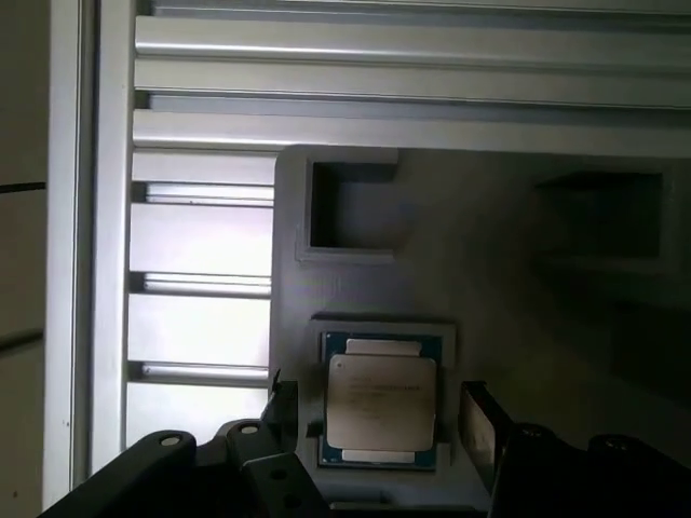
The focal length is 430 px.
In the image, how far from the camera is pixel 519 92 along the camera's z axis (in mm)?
181

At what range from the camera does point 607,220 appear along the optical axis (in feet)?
0.56

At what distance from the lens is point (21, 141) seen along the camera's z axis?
101.3 cm

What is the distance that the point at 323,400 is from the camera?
0.18 meters

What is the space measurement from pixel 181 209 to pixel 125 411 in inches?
3.69

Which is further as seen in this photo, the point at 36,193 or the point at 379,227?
the point at 36,193

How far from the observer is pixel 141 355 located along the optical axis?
0.616 feet

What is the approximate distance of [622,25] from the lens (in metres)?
0.18

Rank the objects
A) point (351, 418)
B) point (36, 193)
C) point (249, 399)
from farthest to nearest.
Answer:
point (36, 193) → point (249, 399) → point (351, 418)

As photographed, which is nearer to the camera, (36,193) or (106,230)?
(106,230)

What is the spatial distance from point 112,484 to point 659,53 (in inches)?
9.53

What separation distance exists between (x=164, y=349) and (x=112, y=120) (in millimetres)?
102

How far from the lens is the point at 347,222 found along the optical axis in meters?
0.18

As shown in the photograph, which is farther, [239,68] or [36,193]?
[36,193]

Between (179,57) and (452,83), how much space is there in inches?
4.65

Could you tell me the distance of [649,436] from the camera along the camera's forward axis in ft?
0.59

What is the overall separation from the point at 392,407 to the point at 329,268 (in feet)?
0.20

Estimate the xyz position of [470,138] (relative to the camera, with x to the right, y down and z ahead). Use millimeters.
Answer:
(52, -53, 180)

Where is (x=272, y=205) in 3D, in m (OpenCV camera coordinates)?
(-0.032, -0.025, 0.185)

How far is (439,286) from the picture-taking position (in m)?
0.18

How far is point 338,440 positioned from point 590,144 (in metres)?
0.16

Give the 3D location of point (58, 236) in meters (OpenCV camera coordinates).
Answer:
(-0.126, -0.012, 0.184)

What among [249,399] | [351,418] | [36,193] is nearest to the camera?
[351,418]
